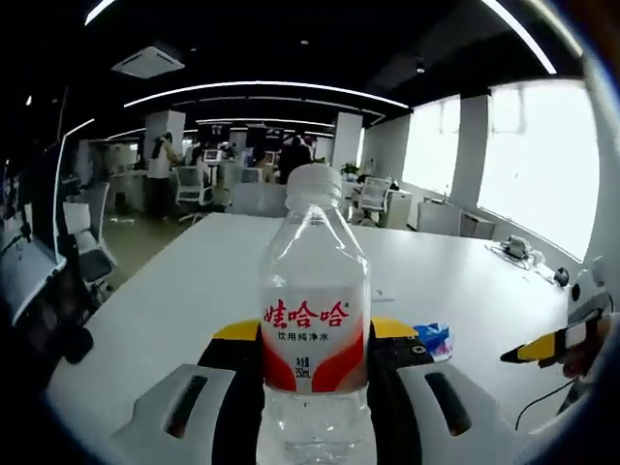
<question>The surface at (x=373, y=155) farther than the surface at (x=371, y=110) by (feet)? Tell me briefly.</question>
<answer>By about 3.1 ft.</answer>
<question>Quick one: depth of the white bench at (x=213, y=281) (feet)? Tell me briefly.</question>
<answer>Roughly 1.6 ft.</answer>
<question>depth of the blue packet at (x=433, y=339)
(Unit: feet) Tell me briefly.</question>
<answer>Estimated at 1.1 ft.</answer>
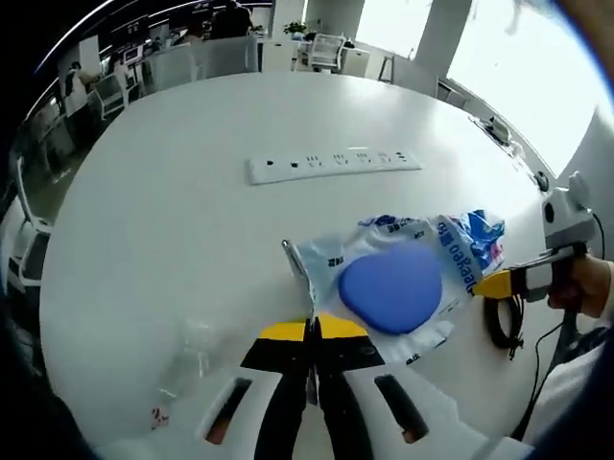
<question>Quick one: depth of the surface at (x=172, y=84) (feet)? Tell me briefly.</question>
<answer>Roughly 4.2 ft.</answer>
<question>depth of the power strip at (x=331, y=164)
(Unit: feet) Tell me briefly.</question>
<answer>Estimated at 0.9 ft.</answer>
